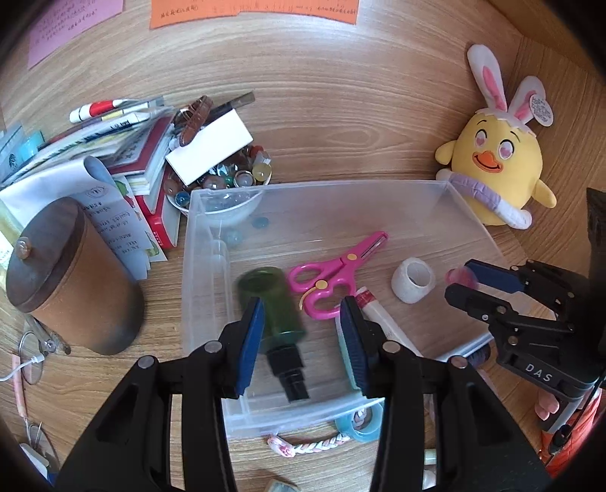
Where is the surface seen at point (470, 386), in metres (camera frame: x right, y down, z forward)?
(0.055, 0.046, 0.050)

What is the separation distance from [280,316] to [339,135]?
237 millimetres

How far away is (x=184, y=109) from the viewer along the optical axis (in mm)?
189

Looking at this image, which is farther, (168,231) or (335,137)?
(335,137)

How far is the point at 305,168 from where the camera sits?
301mm

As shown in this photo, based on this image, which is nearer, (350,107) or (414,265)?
(414,265)

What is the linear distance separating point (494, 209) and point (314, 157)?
24.9 cm

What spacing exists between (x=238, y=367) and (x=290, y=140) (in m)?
0.258

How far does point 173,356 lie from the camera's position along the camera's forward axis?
0.155 metres

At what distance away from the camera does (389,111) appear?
0.850 ft

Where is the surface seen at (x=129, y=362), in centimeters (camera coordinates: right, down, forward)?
(-15.1, 10.3, 14.2)

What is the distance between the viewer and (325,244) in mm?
238

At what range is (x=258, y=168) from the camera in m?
0.215

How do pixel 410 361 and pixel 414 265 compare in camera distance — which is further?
pixel 414 265

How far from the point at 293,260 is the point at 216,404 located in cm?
17.5

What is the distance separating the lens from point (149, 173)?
0.476 feet

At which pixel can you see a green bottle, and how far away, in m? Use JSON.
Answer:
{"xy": [275, 303], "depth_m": 0.143}

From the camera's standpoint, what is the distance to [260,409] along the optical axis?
0.139m
